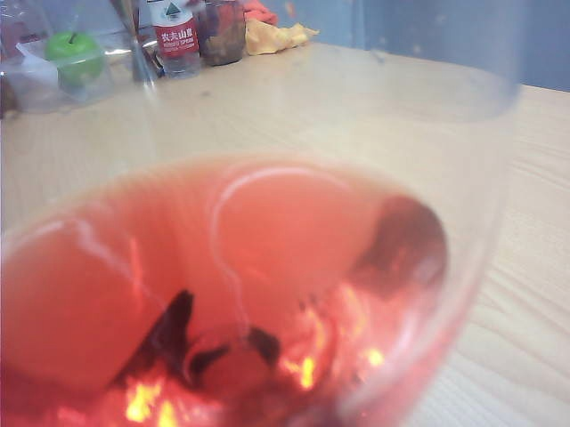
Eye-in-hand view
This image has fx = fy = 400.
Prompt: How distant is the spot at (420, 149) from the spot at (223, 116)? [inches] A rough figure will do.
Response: 11 in

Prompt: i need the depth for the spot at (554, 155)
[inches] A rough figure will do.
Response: 14 in

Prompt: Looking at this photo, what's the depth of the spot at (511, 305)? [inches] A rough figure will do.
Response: 9 in

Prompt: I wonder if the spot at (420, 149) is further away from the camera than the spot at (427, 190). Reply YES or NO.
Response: YES

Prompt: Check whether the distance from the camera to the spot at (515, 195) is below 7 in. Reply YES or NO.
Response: NO

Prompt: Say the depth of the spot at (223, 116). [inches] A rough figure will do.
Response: 22 in

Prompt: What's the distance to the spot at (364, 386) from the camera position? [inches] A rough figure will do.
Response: 8 in

